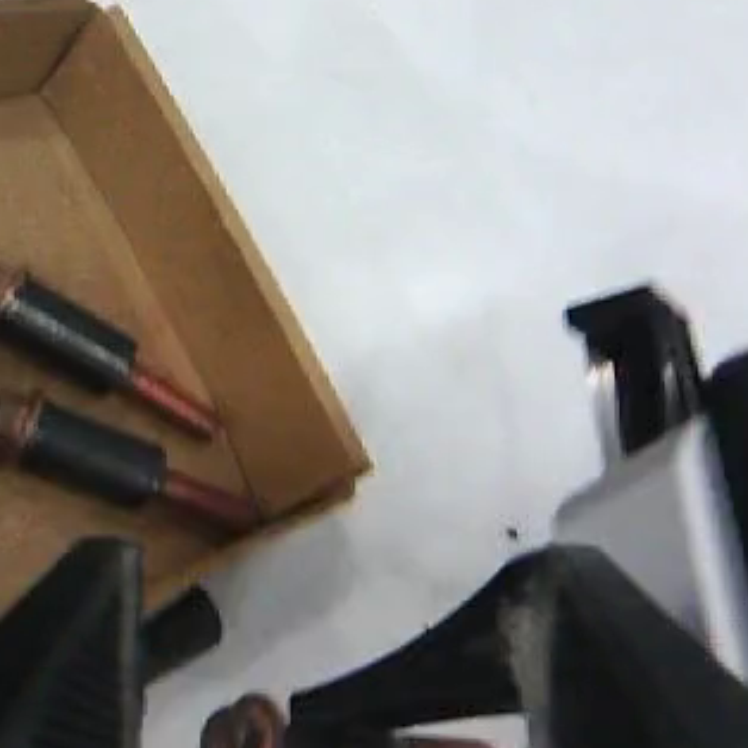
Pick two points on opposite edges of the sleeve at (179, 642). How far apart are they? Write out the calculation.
Actual size ≈ 1.4 cm
Edge pixels: (158, 610), (191, 660)
Apparent size = √((191 − 158)² + (660 − 610)²) = 60 px
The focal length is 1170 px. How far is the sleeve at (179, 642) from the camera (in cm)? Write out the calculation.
Depth = focal length × actual size / apparent size = 1170 × 1.4 / 60 = 27.3 cm
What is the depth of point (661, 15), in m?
0.552
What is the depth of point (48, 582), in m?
0.103
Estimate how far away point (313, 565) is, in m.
0.326
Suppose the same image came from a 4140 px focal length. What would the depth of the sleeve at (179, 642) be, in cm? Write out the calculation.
Depth = focal length × actual size / apparent size = 4140 × 1.4 / 60 = 96.6 cm
